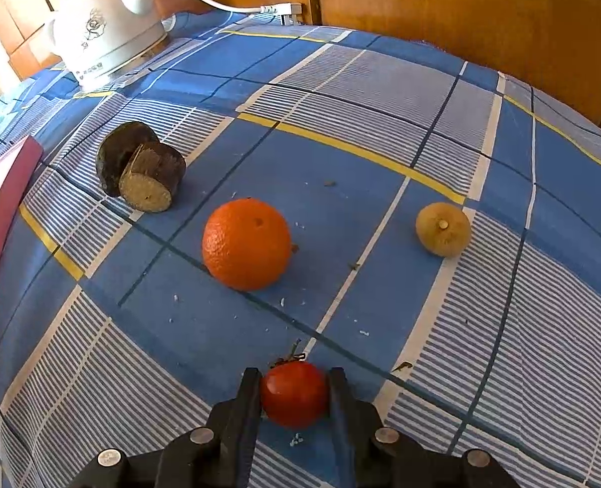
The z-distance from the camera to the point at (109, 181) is 16 cm.
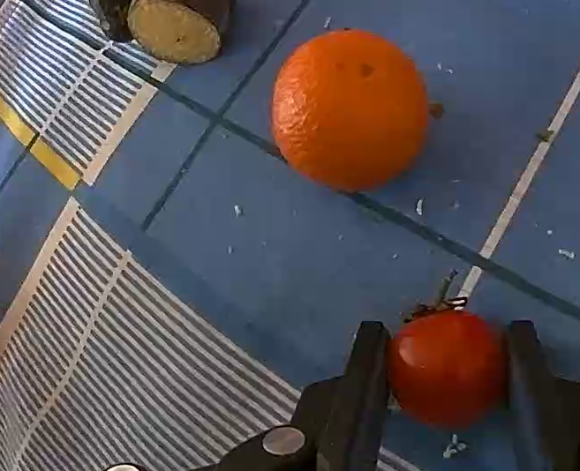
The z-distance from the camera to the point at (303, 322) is 14 cm.
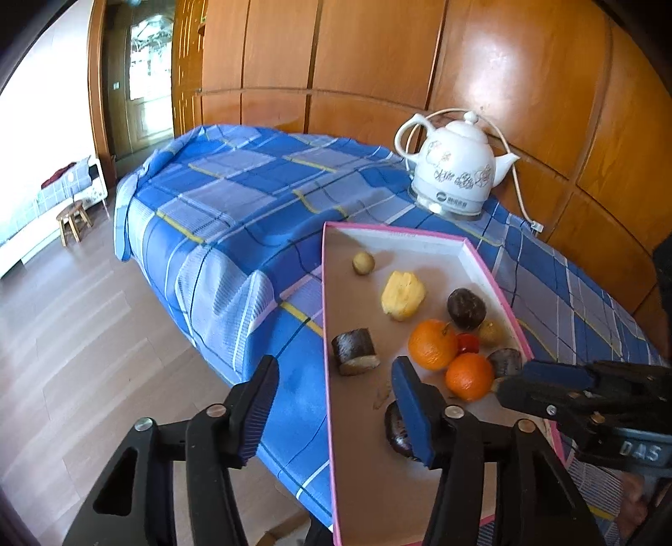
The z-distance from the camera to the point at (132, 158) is 246 cm.
